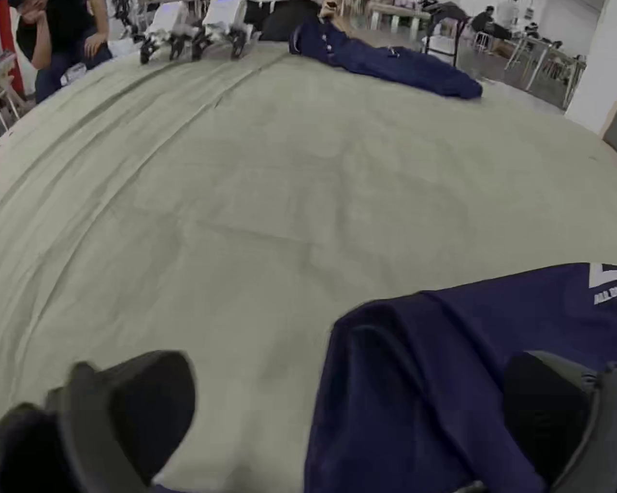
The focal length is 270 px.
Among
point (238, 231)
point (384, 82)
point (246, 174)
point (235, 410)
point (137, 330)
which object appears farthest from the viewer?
point (384, 82)

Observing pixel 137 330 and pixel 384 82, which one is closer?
pixel 137 330

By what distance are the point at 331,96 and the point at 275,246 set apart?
1.043 ft

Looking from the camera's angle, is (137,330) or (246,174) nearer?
(137,330)

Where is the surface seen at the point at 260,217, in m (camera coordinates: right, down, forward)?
(-0.042, -0.025, 0.240)

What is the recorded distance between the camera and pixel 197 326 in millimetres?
179

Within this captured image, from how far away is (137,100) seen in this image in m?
0.419

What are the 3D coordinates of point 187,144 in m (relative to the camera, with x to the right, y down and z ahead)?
(-0.156, -0.124, 0.313)

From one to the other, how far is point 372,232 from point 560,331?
0.635ft

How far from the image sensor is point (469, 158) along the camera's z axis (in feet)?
1.038

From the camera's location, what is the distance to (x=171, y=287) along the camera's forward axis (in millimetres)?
196

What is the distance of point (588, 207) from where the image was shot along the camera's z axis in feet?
0.886

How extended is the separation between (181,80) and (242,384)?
574mm

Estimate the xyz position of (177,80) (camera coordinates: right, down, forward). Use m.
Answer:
(-0.292, -0.338, 0.475)

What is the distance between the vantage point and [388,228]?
235 millimetres

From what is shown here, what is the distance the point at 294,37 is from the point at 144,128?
1.536 ft

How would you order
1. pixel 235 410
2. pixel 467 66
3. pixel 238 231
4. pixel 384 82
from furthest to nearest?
pixel 467 66 > pixel 384 82 > pixel 238 231 > pixel 235 410

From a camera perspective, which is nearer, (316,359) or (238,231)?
(316,359)

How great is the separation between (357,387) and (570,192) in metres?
0.436

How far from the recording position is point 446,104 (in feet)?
1.425

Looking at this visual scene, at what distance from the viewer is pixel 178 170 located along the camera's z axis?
28.0 centimetres

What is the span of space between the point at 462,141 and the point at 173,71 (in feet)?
2.106

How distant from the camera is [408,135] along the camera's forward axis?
13.36 inches
